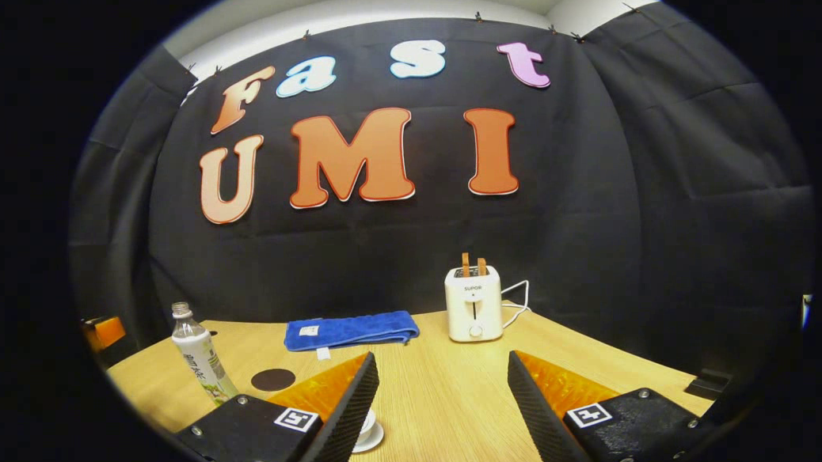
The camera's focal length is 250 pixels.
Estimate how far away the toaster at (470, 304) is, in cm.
57.1
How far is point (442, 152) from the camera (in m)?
0.76
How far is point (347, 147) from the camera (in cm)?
69.0
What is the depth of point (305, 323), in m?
0.64
